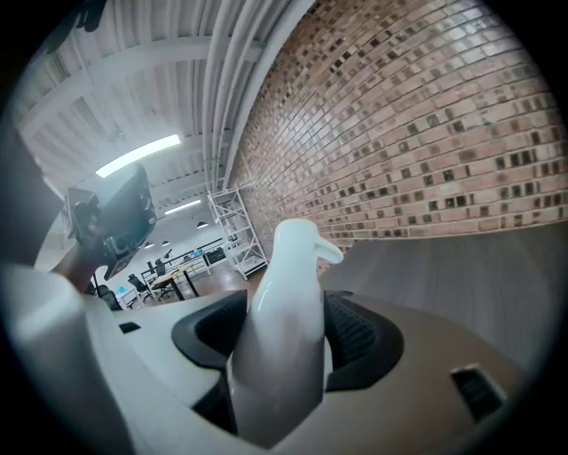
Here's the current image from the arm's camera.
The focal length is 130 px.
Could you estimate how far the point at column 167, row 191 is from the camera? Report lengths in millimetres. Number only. 2946
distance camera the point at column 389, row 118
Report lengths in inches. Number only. 17.3
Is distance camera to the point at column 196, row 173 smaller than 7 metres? yes
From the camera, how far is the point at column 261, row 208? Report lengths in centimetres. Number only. 212.6
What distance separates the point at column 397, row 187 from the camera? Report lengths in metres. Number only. 0.552
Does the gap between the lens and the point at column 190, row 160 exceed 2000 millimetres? yes
